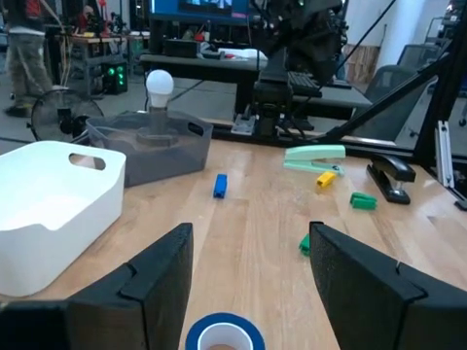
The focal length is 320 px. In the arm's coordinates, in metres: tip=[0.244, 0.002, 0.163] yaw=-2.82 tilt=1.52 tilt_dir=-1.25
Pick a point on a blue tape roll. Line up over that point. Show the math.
Blue tape roll: pixel (221, 327)
Spot straight below the gripper: below the picture
Offset right in the picture: about 0.002 m
Offset up in the picture: about 0.092 m
Picture right, in the arm's axes = (cos(yaw), sin(yaw)) = (cos(-2.82), sin(-2.82)) = (-0.949, -0.316)
Picture up, in the arm's axes = (-sin(yaw), cos(yaw)) = (0.316, -0.949)
Move = offset right * picture right + offset up * picture up = 0.002 * (-0.949, -0.316) + 0.092 * (0.316, -0.949) = (0.027, -0.088) m
Goal = tip + move = (0.244, 0.002) + (0.027, -0.088) = (0.271, -0.086) m
Distance to move = sqrt(0.027^2 + (-0.088)^2) = 0.092 m
Lined up before the move (within 0.02 m)? 0.092 >= 0.02, so no
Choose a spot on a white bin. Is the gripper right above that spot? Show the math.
White bin: pixel (30, 205)
Spot straight below the gripper: below the picture
Offset right in the picture: about -0.254 m
Offset up in the picture: about 0.275 m
Picture right, in the arm's axes = (cos(yaw), sin(yaw)) = (cos(-2.82), sin(-2.82)) = (-0.949, -0.316)
Picture up, in the arm's axes = (-sin(yaw), cos(yaw)) = (0.316, -0.949)
Move = offset right * picture right + offset up * picture up = -0.254 * (-0.949, -0.316) + 0.275 * (0.316, -0.949) = (0.328, -0.181) m
Goal = tip + move = (0.244, 0.002) + (0.328, -0.181) = (0.572, -0.179) m
Distance to move = sqrt(0.328^2 + (-0.181)^2) = 0.375 m
Lined up (within 0.02 m)? 0.375 >= 0.02, so no
